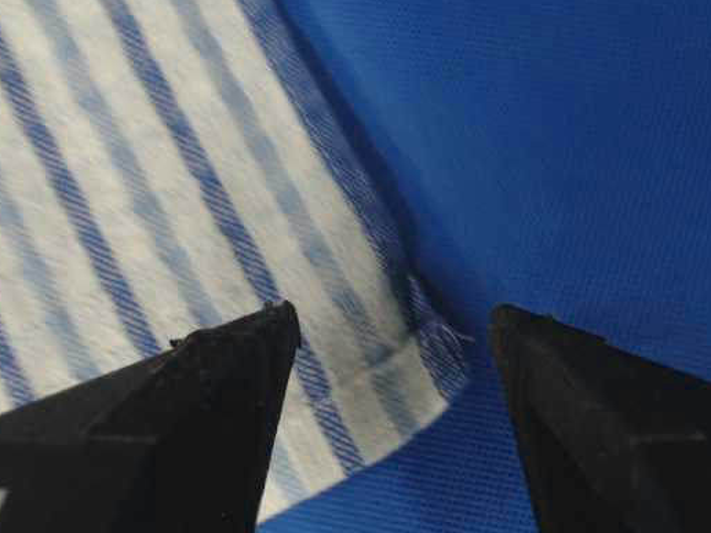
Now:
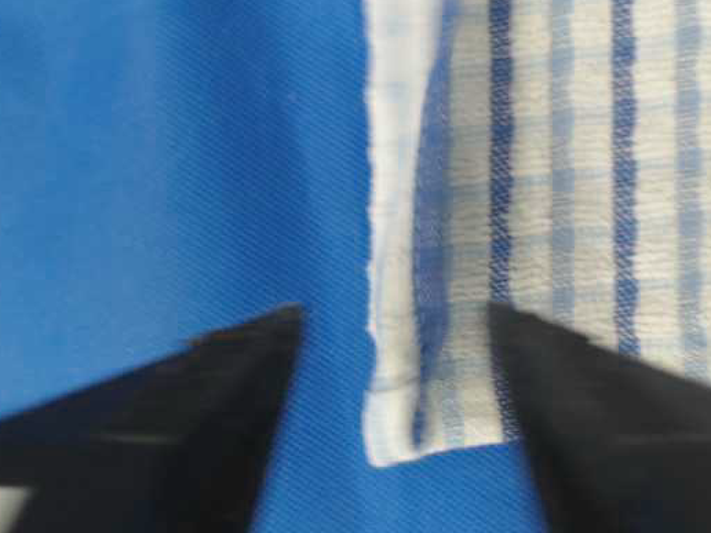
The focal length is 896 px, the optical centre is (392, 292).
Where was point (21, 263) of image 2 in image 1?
out of view
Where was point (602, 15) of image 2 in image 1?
out of view
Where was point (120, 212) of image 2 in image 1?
out of view
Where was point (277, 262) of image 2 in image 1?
out of view
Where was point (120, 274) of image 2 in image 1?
out of view
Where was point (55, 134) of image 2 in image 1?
out of view
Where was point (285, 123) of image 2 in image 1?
out of view
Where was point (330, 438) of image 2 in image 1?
out of view
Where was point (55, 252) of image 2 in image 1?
out of view
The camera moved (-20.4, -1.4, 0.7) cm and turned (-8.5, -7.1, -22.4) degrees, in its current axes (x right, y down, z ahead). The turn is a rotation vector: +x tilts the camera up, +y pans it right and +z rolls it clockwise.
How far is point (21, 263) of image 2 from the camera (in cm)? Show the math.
In image 1: out of view, so can't triangulate
Estimated depth ≈ 21.9 cm
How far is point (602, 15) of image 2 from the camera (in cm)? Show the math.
In image 1: out of view, so can't triangulate
Estimated depth ≈ 20.2 cm
